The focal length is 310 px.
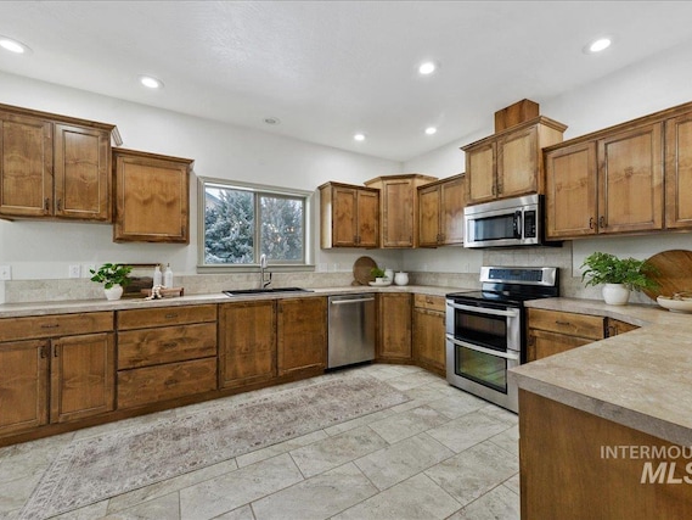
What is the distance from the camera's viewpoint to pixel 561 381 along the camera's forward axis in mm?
856

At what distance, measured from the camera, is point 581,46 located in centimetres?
232

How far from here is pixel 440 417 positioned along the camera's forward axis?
2.61m

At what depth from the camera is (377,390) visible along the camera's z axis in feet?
10.4

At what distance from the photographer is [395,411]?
274 cm

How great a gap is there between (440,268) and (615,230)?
219 centimetres

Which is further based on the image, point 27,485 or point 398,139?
point 398,139

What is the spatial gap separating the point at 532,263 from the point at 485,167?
112 centimetres

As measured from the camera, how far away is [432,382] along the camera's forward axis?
3354 millimetres

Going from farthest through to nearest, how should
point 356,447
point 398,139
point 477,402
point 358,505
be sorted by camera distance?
point 398,139
point 477,402
point 356,447
point 358,505

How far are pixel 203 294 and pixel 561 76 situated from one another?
13.4ft

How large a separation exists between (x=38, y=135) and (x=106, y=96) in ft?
2.71

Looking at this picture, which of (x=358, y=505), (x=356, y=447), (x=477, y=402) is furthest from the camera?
(x=477, y=402)

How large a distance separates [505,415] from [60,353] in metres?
3.58

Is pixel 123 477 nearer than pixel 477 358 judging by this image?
Yes

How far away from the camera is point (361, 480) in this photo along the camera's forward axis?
74.3 inches

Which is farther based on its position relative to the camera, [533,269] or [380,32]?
[533,269]

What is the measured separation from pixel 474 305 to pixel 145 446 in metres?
2.89

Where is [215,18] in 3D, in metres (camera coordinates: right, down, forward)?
(-0.87, -1.63, 2.18)

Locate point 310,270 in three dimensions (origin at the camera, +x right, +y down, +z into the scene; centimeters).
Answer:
(-46, 15, 431)

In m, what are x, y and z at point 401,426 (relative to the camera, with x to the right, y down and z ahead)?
(0.45, 1.32, 2.47)

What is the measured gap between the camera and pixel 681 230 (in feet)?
6.70

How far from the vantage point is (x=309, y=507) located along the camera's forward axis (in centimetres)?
170
